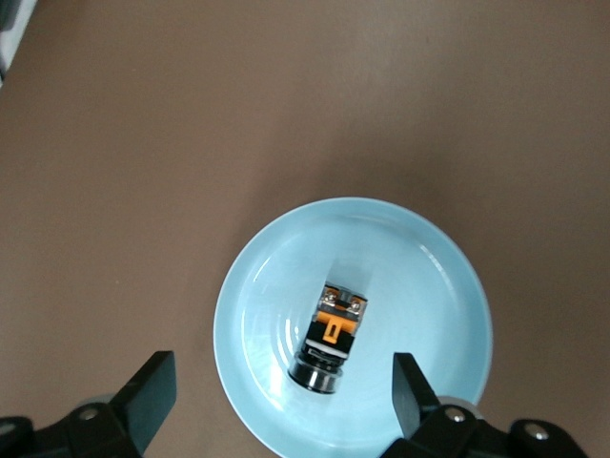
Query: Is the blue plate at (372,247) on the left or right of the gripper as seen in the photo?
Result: right
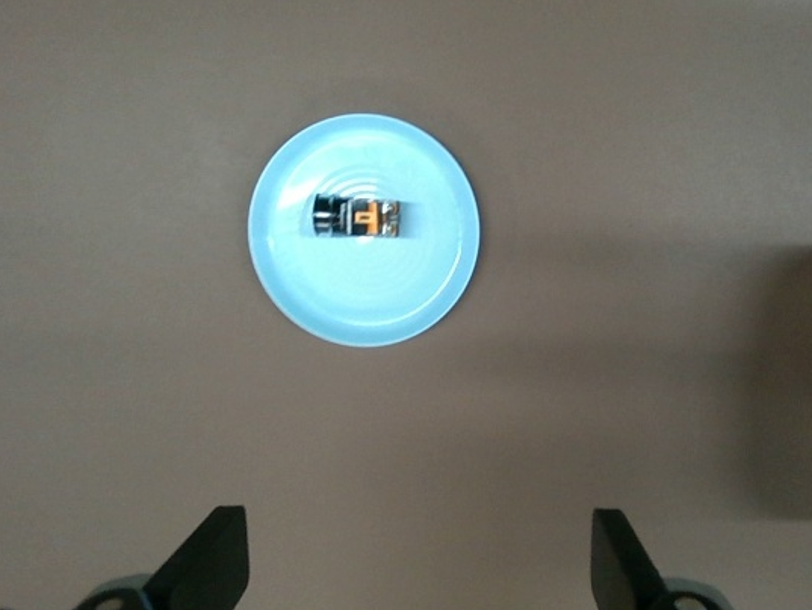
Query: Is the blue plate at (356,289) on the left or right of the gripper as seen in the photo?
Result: left
